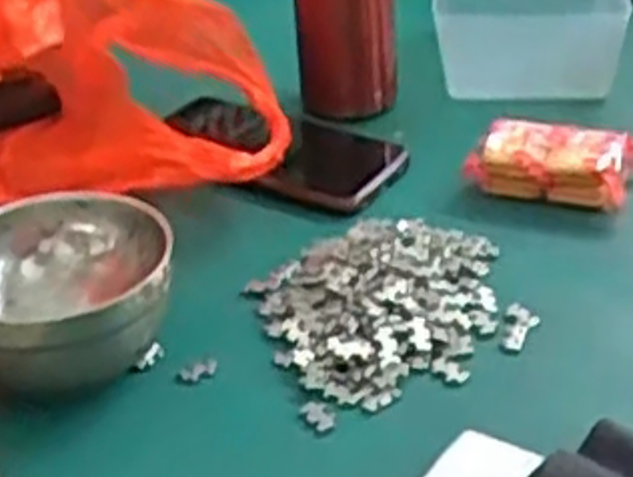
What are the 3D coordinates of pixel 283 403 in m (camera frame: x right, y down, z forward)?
(-0.015, 0.075, 0.549)

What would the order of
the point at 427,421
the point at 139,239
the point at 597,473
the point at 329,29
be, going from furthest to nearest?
the point at 329,29 → the point at 139,239 → the point at 427,421 → the point at 597,473

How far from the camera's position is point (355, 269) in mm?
603

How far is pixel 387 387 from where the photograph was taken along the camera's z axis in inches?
21.56

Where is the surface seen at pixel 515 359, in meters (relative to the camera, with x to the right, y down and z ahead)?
(0.094, 0.057, 0.566)

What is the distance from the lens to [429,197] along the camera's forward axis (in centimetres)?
71.0

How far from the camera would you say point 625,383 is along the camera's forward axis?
55.3 centimetres

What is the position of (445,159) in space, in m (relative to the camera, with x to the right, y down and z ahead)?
(0.080, -0.049, 0.741)

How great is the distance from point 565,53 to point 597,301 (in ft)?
0.69

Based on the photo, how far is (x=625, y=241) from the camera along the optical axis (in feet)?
2.09

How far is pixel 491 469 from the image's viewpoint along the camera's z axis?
486mm

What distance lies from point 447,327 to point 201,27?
0.918 ft

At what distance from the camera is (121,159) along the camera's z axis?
2.201 ft

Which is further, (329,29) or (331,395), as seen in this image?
(329,29)

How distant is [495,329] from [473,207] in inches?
4.46

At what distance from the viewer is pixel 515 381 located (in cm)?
55.6

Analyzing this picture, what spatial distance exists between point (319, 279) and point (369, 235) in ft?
0.17

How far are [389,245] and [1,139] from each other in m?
0.27

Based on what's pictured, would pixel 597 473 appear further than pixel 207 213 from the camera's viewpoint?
No

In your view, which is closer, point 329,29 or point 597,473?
point 597,473

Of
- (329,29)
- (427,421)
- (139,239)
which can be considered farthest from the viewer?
(329,29)

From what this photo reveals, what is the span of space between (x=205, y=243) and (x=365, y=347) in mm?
117

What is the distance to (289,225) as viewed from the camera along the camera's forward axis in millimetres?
666
